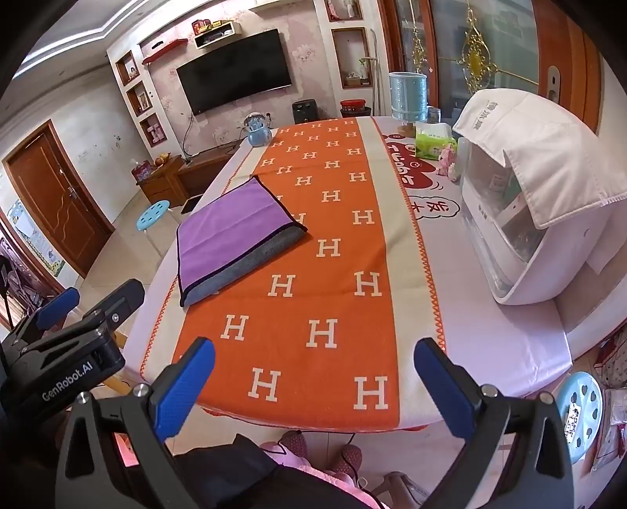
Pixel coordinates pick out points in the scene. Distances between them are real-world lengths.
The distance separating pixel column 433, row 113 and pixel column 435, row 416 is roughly 36.5 inches.
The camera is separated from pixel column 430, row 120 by 27.2 inches.
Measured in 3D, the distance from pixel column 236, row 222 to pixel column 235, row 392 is 15.7 inches.
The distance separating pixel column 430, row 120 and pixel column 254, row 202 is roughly 27.8 inches.
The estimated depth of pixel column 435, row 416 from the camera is 9.5 inches.
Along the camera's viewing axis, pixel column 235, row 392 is 12.1 inches out.
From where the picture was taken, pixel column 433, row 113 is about 26.5 inches away.
